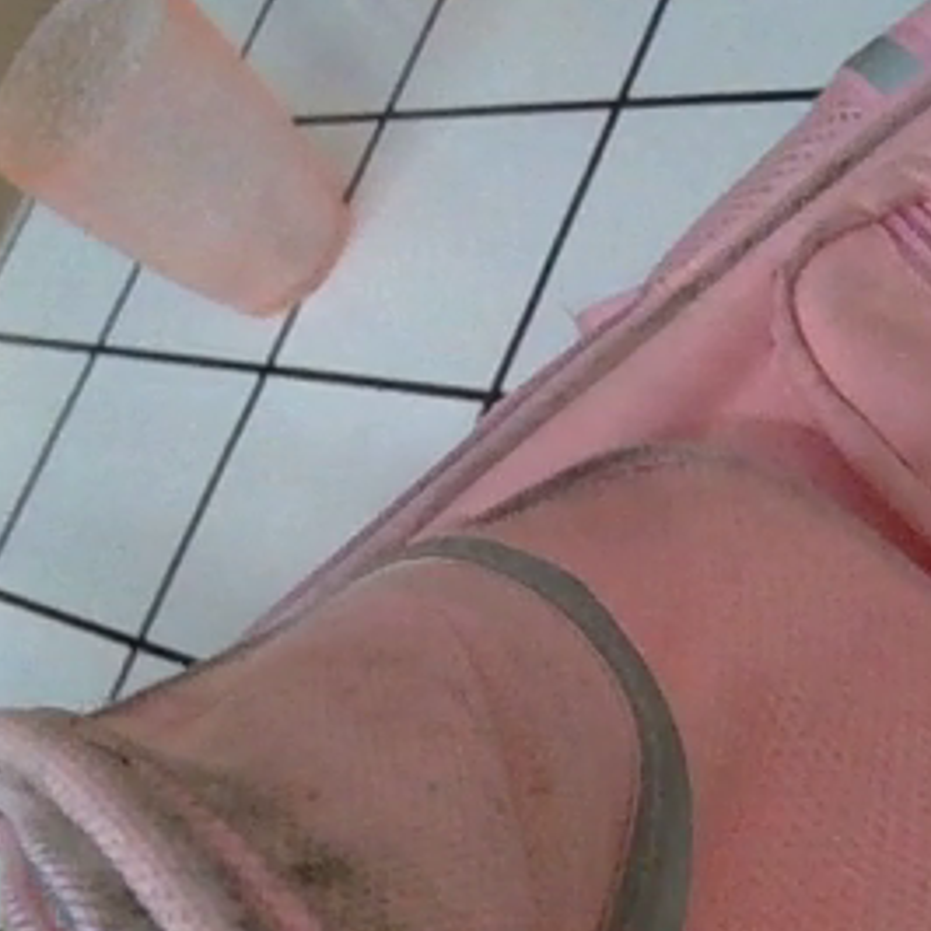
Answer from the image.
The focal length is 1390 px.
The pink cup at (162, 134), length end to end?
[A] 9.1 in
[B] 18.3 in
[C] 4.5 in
[C]
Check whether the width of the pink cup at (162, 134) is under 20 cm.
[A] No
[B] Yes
[B]
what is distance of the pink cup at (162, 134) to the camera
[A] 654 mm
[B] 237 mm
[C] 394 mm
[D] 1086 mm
[C]
